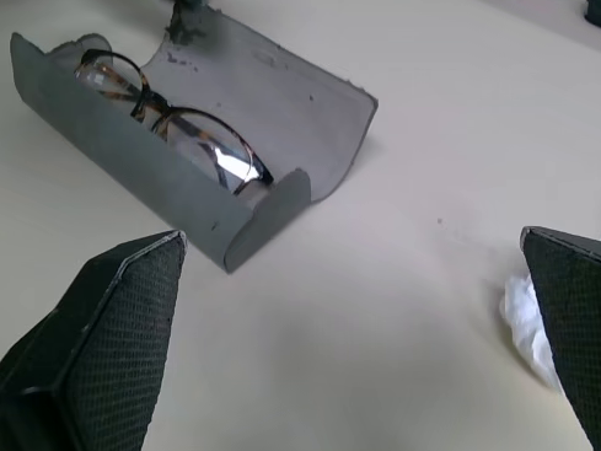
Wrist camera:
Of the spot at pixel (205, 113) and the spot at pixel (171, 288), the one in front from the camera's view is the spot at pixel (171, 288).
The distance from the camera to the spot at pixel (199, 66) is 0.287 meters.
The depth at the spot at pixel (316, 211) is 0.244 meters.
From the look of it, the spot at pixel (207, 139) is 0.251 meters from the camera.
The depth at the spot at pixel (390, 159) is 0.279 meters.
The estimated depth of the spot at pixel (212, 36) from the camera is 0.282 meters.
